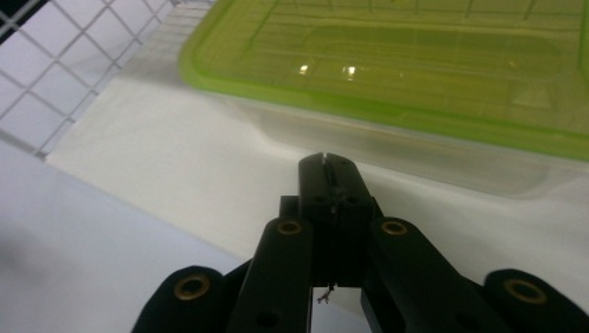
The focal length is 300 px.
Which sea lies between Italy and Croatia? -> The Adriatic Sea lies between Italy and Croatia.
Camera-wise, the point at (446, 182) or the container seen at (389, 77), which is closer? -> The point at (446, 182)
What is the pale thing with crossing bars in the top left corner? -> A white wire grid
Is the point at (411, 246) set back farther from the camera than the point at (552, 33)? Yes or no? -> No
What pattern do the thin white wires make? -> They cross each other to form a grid of open squares.
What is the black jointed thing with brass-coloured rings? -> It is the robot's gripper.
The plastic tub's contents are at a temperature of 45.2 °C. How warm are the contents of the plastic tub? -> 45.2 °C
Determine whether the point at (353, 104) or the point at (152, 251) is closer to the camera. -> The point at (353, 104)
